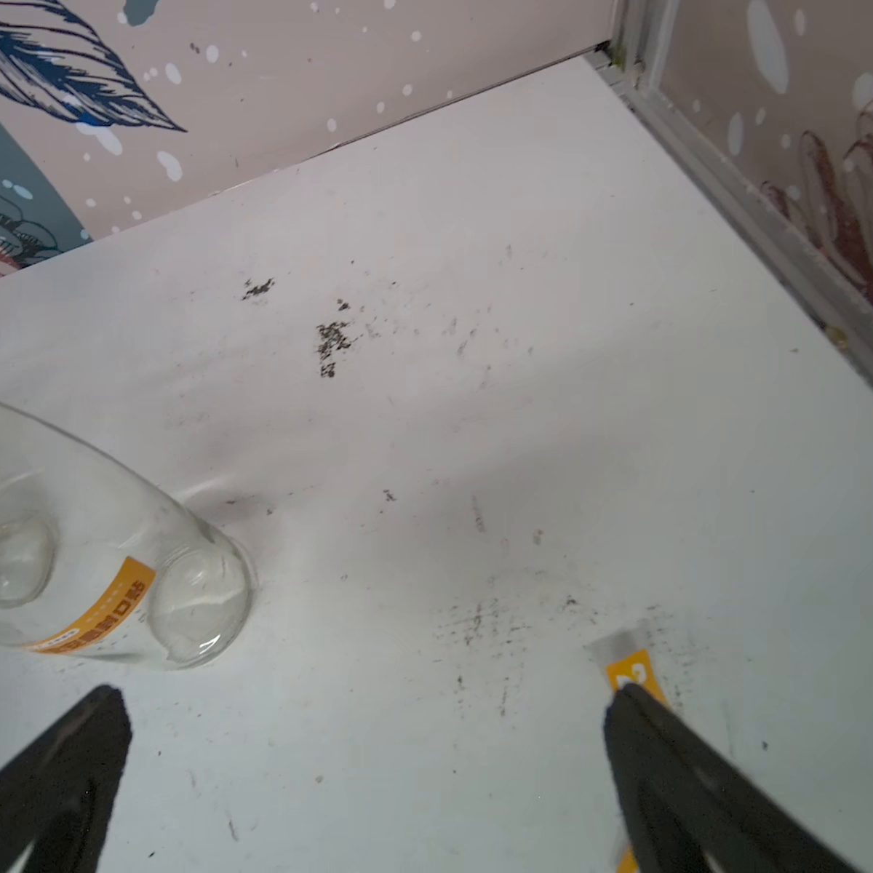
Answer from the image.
The gripper's remaining advance to be level with the orange label near (101, 612) is 2.9 inches.
The left/right gap between the gripper fingers and the orange label near (101, 612) measures 4.0 inches left.
